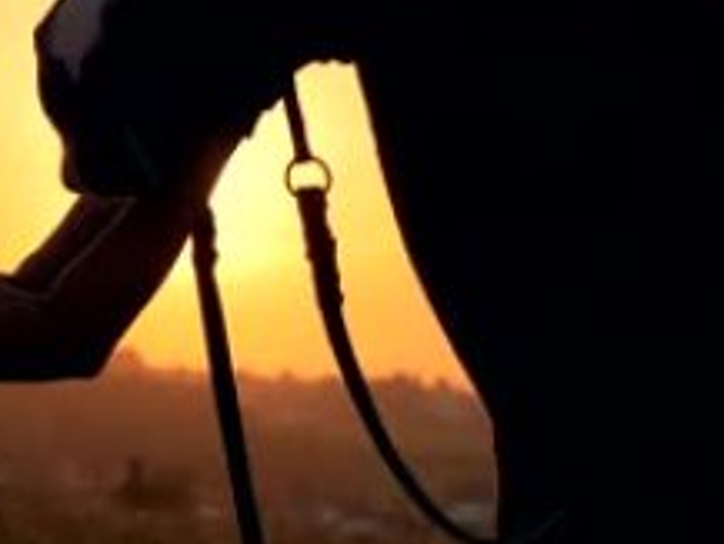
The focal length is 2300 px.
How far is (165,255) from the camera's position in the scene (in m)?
3.50

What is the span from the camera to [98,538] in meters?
13.5

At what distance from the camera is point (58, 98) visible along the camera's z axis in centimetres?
303

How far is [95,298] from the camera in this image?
138 inches

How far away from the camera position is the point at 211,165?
3373mm

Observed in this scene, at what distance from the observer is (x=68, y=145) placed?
122 inches

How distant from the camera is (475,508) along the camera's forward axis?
6289cm

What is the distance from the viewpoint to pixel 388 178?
3.40 m
